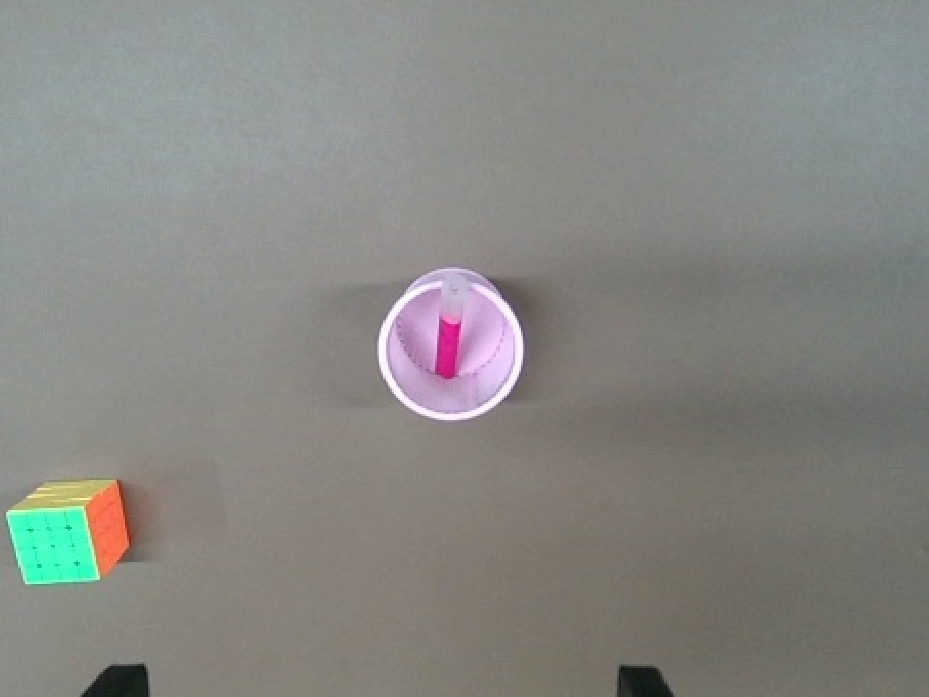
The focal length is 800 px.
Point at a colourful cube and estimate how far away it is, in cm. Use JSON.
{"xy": [70, 527], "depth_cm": 58.0}
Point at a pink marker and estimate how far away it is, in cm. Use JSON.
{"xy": [454, 288], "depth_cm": 48.0}
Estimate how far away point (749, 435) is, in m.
0.609
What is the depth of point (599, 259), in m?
0.574
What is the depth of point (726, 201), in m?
0.561
